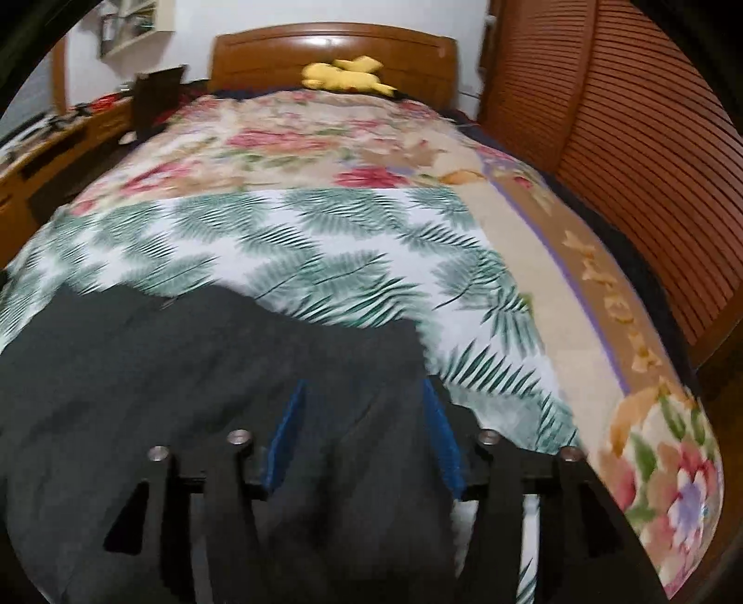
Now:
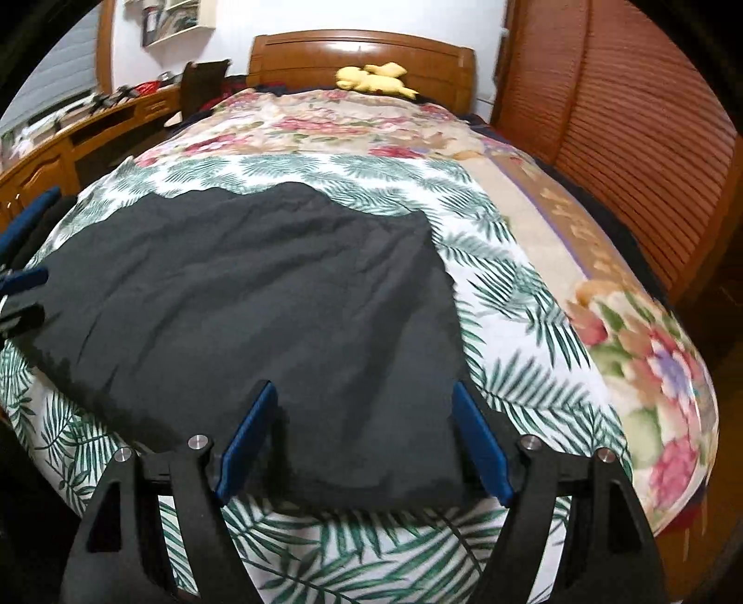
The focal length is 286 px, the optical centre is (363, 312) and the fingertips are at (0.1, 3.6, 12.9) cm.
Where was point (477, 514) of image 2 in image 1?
out of view
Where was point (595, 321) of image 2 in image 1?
[626, 476]
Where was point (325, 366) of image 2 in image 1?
out of view
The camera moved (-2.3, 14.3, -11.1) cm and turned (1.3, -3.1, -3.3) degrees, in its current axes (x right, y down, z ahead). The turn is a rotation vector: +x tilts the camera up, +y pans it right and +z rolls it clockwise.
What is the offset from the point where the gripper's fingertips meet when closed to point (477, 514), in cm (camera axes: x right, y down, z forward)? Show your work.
In image 1: out of view, so can't triangulate
Estimated depth: about 12.5 cm
Right of the camera: about 6.6 cm
Down from the camera: about 11.8 cm
Offset = (right, down, depth) - fingertips = (6.6, 11.8, 12.5) - (0.1, 3.6, 12.9) = (6.5, 8.2, -0.4) cm
Is that point where the fingertips would close? no
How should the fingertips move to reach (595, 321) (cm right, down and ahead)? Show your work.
In image 1: (626, 476)
Lens distortion: too large to triangulate
Estimated depth: about 22.6 cm
Right of the camera: about 24.4 cm
Down from the camera: about 1.0 cm
Offset = (right, down, depth) - fingertips = (24.4, 1.0, 22.6) - (0.1, 3.6, 12.9) = (24.3, -2.6, 9.7) cm
Is that point where the fingertips would close? no
